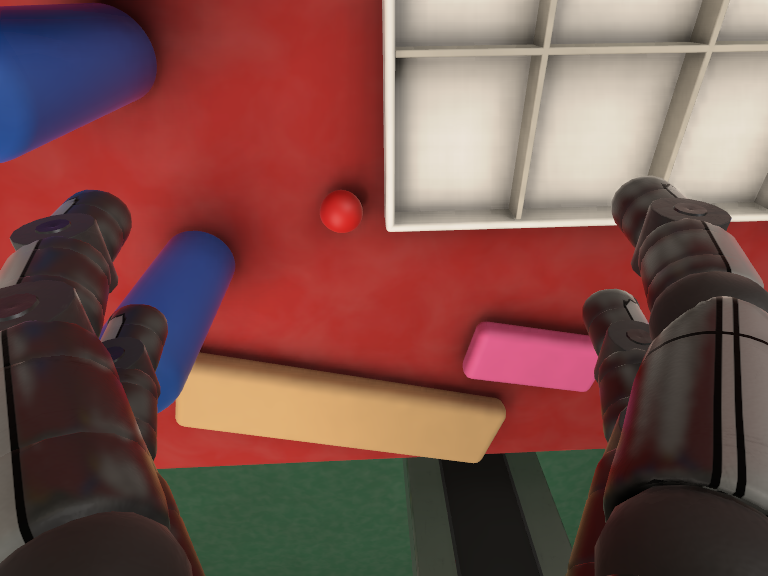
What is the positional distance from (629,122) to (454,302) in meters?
0.178

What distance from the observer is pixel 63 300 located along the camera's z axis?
0.242ft

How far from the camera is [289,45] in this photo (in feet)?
0.888

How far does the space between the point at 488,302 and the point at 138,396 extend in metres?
0.308

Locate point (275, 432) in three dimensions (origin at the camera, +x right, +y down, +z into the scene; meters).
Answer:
(-0.100, 0.133, 0.418)

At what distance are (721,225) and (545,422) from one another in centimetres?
41.1

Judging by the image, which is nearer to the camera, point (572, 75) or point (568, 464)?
point (572, 75)

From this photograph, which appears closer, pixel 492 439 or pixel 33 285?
pixel 33 285

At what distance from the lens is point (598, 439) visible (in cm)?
48.5

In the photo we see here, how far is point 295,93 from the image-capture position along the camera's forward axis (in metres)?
0.285

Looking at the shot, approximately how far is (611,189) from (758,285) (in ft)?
0.917

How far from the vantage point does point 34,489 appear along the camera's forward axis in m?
0.045

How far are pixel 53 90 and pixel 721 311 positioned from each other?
0.742 feet

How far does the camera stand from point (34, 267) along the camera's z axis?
83 millimetres

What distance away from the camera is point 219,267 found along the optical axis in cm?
31.5

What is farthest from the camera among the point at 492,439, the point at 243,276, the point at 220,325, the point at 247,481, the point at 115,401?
the point at 247,481

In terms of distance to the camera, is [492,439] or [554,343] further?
[492,439]

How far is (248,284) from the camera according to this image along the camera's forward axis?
36.0 cm

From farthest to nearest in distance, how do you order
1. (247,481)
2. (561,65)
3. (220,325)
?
(247,481) > (220,325) > (561,65)

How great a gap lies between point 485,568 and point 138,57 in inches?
33.21

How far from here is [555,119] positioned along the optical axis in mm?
297

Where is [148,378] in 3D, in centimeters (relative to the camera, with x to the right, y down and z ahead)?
(-6.1, 2.3, 11.8)

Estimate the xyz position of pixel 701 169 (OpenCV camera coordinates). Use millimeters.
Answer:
(224, -84, 321)
